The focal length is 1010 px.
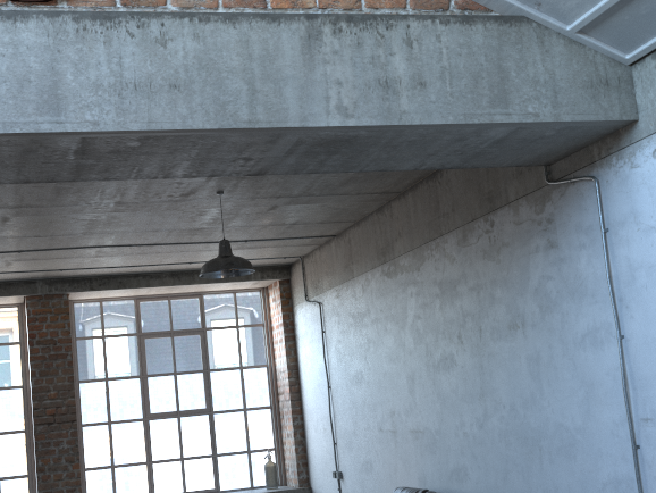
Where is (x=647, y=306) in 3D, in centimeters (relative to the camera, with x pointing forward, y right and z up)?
(627, 197, -37)

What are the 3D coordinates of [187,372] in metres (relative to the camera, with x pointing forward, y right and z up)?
(14.26, -2.00, -1.79)

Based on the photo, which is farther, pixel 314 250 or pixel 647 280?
pixel 314 250

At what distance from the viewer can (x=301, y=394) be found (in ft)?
45.5

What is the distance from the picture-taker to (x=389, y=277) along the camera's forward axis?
10.4 m

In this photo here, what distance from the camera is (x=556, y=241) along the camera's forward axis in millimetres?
7253

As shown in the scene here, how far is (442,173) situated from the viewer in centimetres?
907

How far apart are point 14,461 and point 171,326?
2821 mm

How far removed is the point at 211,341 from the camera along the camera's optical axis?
14.5m

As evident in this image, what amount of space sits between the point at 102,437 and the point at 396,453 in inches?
200

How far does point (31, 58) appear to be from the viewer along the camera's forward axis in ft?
17.2

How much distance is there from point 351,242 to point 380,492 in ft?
9.21

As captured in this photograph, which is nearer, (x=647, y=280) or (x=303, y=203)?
(x=647, y=280)

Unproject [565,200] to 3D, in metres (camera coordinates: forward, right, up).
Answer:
(7.11, 1.66, 0.32)

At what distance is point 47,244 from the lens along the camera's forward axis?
10.7 m

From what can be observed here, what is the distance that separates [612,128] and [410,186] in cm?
351

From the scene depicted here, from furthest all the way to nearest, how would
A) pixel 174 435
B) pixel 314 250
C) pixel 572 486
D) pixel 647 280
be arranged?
1. pixel 174 435
2. pixel 314 250
3. pixel 572 486
4. pixel 647 280

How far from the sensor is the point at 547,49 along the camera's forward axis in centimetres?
617

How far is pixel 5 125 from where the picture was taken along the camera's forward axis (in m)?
5.14

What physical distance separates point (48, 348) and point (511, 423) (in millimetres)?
7146

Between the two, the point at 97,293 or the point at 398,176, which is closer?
the point at 398,176

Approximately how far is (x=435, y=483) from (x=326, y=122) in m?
4.99

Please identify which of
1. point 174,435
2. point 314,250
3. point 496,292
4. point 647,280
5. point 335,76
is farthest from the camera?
point 174,435
